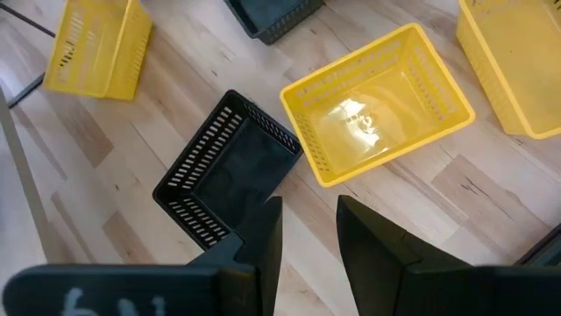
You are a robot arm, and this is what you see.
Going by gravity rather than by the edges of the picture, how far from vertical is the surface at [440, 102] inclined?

Approximately 9°

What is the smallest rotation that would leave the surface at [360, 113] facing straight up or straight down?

Approximately 0°

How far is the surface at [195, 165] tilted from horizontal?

Approximately 80°

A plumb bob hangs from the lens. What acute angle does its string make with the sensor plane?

Approximately 73°

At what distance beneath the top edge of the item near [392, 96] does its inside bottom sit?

Approximately 0.056 m

